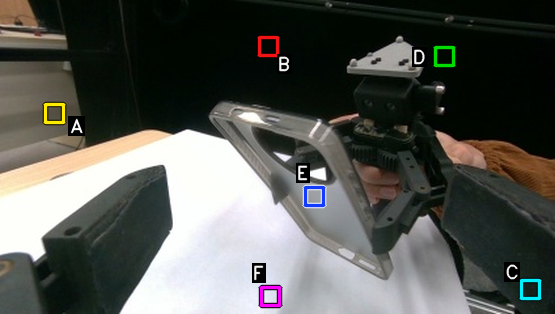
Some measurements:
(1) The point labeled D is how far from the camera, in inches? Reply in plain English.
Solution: That's 40.6 inches.
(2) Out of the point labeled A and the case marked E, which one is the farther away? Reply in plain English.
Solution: The point labeled A sits farther back.
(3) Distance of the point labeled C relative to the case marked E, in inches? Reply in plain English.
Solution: roughly 5.0 inches
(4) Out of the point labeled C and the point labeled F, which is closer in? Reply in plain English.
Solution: Closer: the point labeled C
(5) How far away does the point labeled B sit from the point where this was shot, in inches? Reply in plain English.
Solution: Approximately 49.7 inches.
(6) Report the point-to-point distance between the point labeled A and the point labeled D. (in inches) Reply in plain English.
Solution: 72.0 inches or so.
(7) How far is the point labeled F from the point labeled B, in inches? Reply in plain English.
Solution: That's roughly 46.7 inches.
